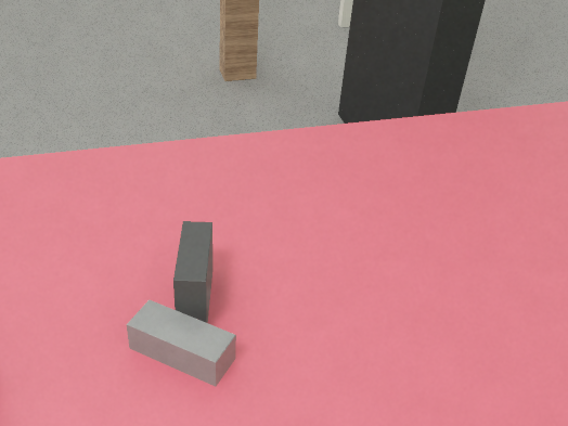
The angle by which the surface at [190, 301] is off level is 90 degrees.
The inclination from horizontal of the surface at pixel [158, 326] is 0 degrees.
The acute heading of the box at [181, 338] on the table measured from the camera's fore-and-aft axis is 68 degrees.
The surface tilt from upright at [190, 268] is 90 degrees.
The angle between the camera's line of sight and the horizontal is 37 degrees.
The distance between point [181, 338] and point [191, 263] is 81 millimeters.
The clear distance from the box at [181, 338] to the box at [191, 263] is 5 millimeters.
